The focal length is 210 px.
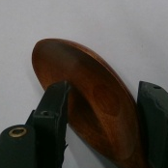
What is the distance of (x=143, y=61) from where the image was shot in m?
0.118

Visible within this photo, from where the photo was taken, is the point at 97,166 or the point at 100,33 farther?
the point at 100,33

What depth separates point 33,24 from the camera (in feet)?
0.439

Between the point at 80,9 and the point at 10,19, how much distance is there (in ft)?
0.153

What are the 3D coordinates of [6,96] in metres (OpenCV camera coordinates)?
(-0.044, 0.007, 0.118)

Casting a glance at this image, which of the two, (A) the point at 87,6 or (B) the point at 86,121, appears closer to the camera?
(B) the point at 86,121

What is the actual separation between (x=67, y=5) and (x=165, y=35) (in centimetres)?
6.5

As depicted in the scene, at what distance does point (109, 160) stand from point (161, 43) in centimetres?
7.3

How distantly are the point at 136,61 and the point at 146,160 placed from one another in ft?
0.189

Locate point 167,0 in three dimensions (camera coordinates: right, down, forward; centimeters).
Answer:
(5.2, -5.2, 13.1)

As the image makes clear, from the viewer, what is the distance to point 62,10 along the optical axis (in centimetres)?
13.6

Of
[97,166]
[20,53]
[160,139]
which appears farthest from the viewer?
[20,53]

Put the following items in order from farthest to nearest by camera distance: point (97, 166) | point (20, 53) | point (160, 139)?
point (20, 53) → point (97, 166) → point (160, 139)

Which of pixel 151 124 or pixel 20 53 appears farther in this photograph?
pixel 20 53

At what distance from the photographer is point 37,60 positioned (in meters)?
0.106

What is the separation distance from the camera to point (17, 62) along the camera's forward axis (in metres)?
0.125

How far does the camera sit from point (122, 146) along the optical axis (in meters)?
0.083

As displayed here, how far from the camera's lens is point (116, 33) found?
4.96 inches

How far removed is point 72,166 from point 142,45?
76mm

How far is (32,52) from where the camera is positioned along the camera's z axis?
0.383 ft

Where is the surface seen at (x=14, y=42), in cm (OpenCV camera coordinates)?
(-4.4, -2.6, 13.0)

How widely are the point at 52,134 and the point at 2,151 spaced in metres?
0.016

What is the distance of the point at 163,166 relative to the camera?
2.74 inches
